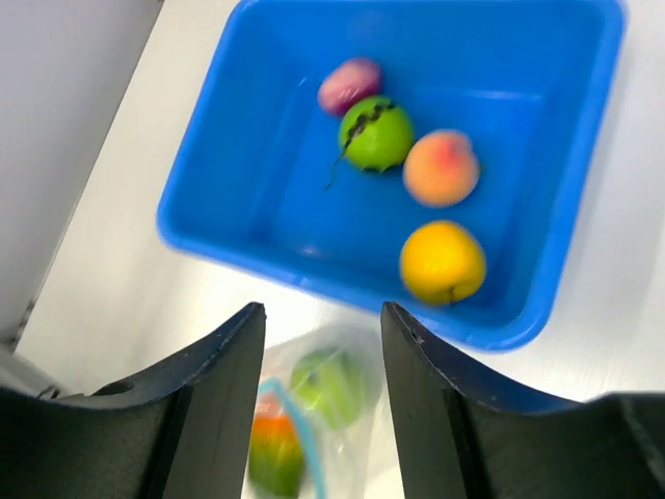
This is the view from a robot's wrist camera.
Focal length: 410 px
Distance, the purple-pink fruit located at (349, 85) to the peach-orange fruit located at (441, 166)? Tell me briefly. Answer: Around 15.1 centimeters.
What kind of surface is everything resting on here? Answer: Everything is resting on a plain, pale white surface.
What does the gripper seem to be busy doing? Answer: Moving items between containers
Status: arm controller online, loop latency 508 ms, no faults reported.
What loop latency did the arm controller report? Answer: The arm controller reported a loop latency of 508 ms.
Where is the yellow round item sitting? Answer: The yellow round item is in the blue bin, next to the peach-coloured one.
